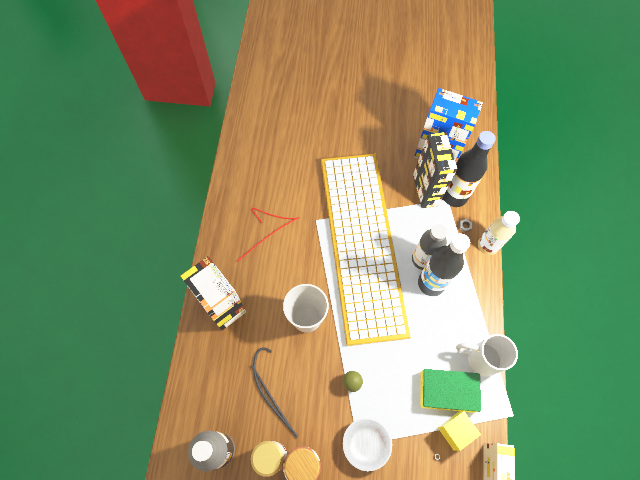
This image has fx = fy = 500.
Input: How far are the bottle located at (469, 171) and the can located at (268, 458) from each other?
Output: 0.6 metres
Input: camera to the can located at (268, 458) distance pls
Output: 0.8 metres
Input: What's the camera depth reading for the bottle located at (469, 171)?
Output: 1.0 metres
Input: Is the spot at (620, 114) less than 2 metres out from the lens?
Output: No
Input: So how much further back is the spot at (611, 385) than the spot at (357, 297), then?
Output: 0.9 metres
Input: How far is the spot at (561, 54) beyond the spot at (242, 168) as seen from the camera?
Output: 1.3 metres
